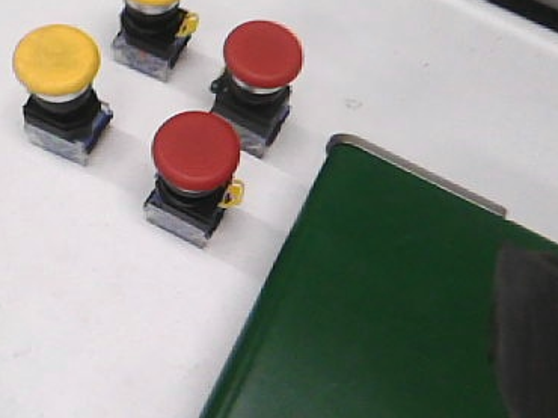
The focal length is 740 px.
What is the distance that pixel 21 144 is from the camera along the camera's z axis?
0.379 metres

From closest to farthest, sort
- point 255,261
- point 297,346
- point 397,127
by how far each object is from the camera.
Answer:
point 297,346 < point 255,261 < point 397,127

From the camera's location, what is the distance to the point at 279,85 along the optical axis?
33.6 cm

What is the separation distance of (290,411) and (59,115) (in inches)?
6.79

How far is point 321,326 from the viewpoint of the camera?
296mm

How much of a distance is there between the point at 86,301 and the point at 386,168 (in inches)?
6.05

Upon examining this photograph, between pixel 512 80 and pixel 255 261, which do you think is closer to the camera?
pixel 255 261

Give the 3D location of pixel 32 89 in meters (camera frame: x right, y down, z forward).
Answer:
(-0.107, -0.052, 0.314)

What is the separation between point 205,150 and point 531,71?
9.38 inches

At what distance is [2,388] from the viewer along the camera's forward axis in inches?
13.10

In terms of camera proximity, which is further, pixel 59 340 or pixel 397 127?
pixel 397 127

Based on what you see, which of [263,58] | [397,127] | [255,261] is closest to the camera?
[263,58]

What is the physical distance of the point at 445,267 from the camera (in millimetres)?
315

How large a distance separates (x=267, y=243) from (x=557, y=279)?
0.947 ft

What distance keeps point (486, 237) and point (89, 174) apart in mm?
196

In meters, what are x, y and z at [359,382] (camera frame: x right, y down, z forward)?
(0.030, 0.065, 0.290)

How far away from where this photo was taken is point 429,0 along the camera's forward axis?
18.21 inches

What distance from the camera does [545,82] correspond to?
0.450m

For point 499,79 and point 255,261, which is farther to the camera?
point 499,79

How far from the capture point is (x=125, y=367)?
0.344 metres

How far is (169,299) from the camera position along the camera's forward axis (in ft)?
1.180

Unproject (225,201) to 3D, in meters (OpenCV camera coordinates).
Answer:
(-0.025, -0.004, 0.349)

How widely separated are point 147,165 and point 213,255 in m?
0.060
